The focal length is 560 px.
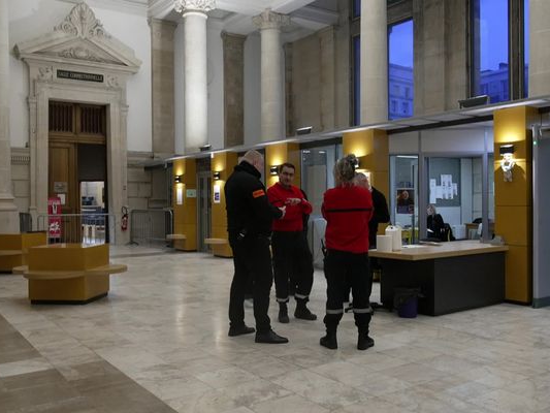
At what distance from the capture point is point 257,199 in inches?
208

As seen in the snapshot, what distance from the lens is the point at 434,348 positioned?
5.28 metres

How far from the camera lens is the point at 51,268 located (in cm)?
744

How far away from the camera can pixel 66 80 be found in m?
17.5

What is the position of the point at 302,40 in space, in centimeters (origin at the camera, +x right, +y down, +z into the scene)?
(105, -624, 2116)

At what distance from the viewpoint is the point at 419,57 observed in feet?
54.8

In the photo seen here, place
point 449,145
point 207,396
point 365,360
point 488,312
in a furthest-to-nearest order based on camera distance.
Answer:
1. point 449,145
2. point 488,312
3. point 365,360
4. point 207,396

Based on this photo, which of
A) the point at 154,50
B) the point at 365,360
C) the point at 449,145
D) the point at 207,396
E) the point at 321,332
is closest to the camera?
the point at 207,396

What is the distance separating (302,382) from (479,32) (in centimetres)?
1386

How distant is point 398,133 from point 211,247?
704 centimetres

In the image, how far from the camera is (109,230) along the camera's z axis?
18410 mm

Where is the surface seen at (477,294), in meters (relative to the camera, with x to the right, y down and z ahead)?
(2.62, 1.14, 7.26)

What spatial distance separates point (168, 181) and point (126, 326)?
12.9 metres

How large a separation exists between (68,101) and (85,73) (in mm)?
1032

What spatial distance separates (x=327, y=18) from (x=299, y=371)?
17141mm

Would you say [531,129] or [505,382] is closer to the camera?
[505,382]

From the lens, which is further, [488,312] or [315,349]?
[488,312]

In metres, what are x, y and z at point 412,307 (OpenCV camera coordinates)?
(1.63, 1.20, 6.68)

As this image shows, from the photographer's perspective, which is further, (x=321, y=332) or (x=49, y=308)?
(x=49, y=308)

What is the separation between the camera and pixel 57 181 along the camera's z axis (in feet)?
59.1

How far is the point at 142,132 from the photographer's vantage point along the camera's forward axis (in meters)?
19.2

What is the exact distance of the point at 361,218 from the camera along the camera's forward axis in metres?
5.12

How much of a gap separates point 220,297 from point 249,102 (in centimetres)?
1438
